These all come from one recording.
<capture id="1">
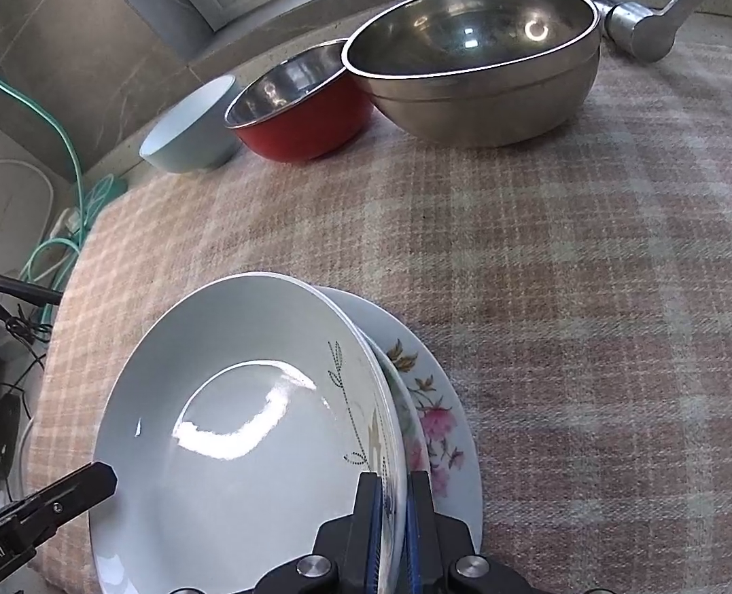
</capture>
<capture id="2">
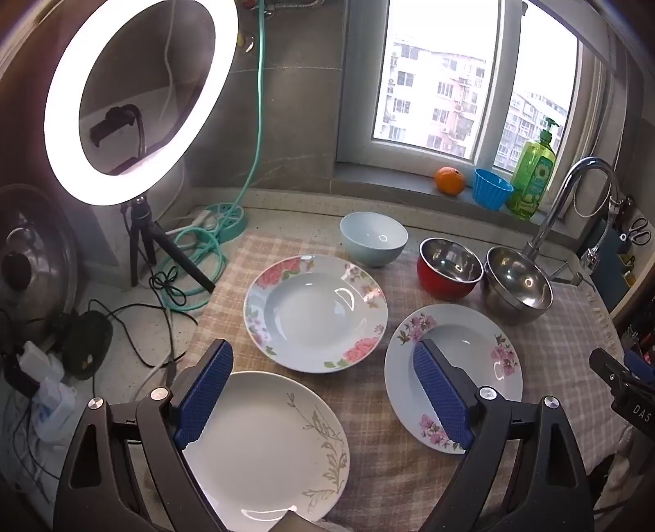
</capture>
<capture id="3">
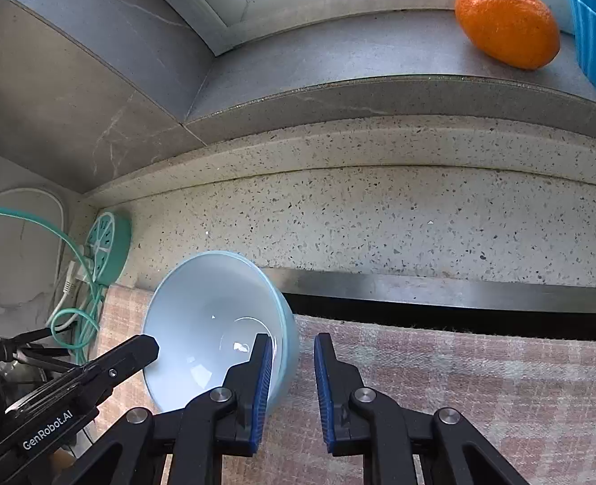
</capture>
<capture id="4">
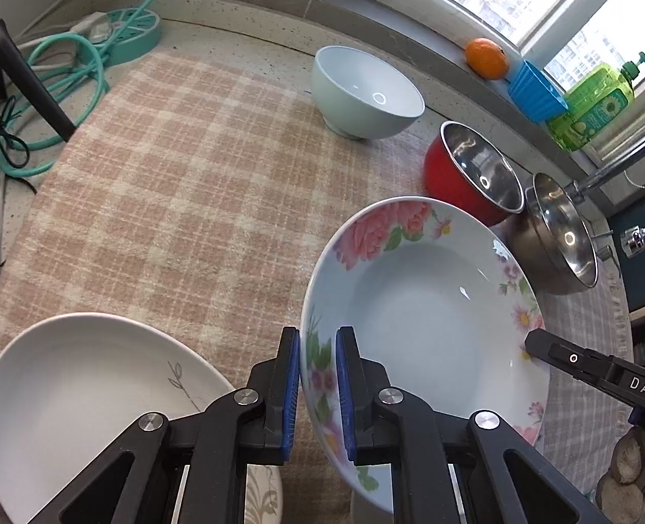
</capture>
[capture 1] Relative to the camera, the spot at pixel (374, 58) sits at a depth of 0.231 m.
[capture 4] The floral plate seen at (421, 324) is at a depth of 0.166 m.
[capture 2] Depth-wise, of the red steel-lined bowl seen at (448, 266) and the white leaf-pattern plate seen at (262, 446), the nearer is the white leaf-pattern plate.
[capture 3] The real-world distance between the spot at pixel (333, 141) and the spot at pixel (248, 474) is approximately 0.266 m.
